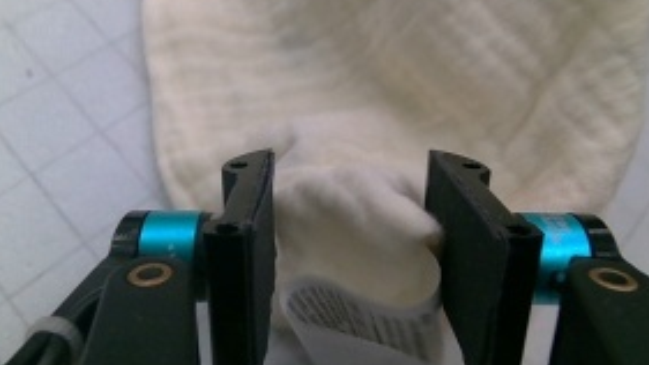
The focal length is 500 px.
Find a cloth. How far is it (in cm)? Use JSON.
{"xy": [382, 26], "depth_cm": 13.7}
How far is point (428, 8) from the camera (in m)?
0.13
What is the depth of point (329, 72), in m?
0.14
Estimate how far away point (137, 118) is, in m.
0.14
